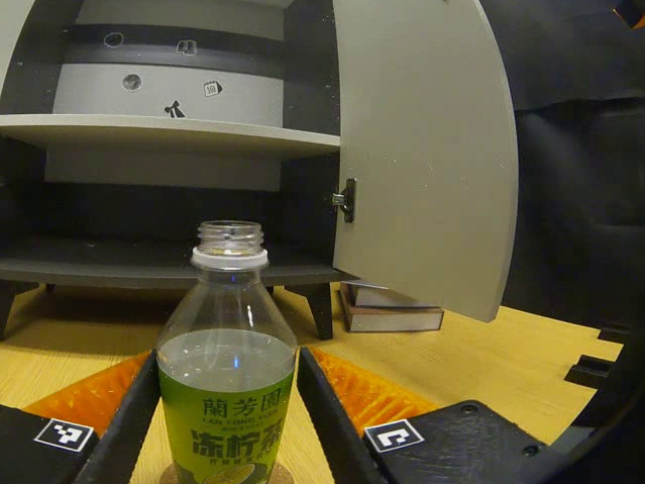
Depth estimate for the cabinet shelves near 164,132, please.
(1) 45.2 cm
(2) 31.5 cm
2
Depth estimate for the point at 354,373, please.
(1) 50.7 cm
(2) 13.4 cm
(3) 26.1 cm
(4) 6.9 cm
2
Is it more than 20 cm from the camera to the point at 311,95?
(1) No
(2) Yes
2
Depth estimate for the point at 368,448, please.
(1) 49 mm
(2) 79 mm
2
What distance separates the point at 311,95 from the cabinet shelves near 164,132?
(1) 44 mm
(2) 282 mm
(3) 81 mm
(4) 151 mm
2
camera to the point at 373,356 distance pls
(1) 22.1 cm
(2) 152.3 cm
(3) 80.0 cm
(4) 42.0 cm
4
